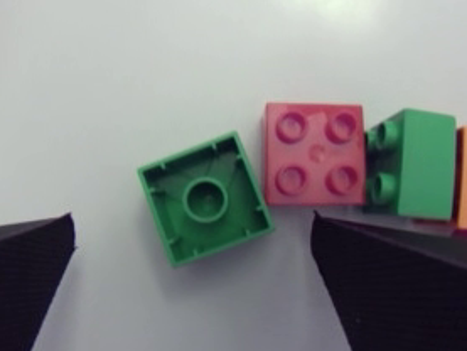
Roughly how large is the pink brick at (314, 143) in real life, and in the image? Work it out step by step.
Real span: about 3.0 cm
Endpoints: (314, 103), (314, 205)
Span in pixels = 205 - 103 = 102 px
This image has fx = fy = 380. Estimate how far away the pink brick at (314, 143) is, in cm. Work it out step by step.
Distance = focal length * real span / span in pixels = 380 * 3.0 / 102 = 11.2 cm
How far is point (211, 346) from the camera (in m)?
0.120
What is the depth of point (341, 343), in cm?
11.4
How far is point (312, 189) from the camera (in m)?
0.108
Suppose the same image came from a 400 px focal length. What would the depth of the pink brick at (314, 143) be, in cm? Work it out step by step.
Distance = focal length * real span / span in pixels = 400 * 3.0 / 102 = 11.8 cm
